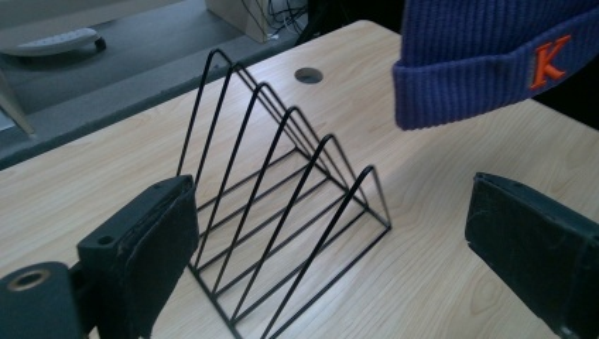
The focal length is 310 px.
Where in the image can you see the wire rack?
[283, 205]

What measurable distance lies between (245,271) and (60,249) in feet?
0.623

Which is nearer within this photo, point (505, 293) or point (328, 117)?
point (505, 293)

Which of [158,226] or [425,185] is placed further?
[425,185]

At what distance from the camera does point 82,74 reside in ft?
4.640

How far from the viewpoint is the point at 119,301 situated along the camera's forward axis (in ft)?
0.194

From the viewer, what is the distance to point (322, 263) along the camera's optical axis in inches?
12.28

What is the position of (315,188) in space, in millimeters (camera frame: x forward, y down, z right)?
(367, 22, 19)

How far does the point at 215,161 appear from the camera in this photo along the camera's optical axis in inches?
15.31

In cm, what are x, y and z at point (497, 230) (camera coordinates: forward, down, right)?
(8.2, 1.7, 5.4)

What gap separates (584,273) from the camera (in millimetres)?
61

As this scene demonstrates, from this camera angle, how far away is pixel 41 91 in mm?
1324

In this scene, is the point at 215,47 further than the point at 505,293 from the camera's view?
Yes

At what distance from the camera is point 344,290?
11.65 inches

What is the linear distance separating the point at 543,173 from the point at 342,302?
33.0 cm

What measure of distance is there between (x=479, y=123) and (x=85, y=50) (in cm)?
181.5

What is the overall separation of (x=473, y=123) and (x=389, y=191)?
0.205 metres

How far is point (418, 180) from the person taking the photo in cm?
38.7
